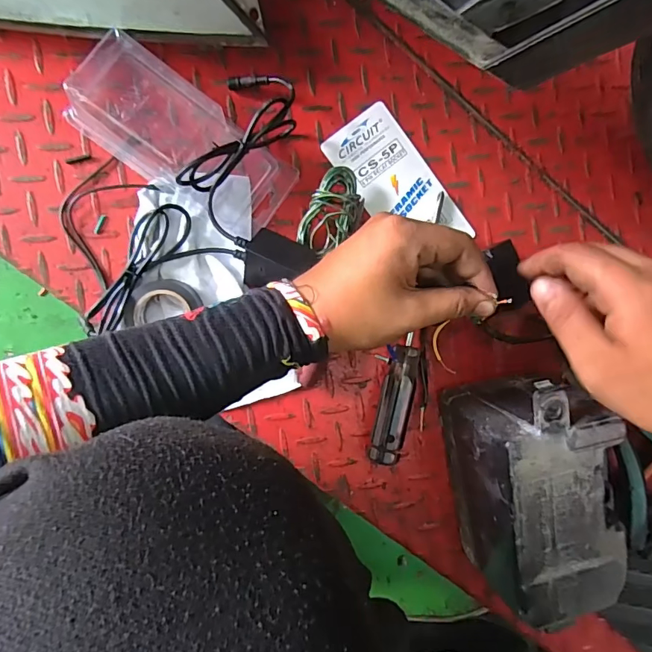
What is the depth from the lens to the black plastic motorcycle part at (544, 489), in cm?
37.2
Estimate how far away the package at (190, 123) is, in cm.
35.7
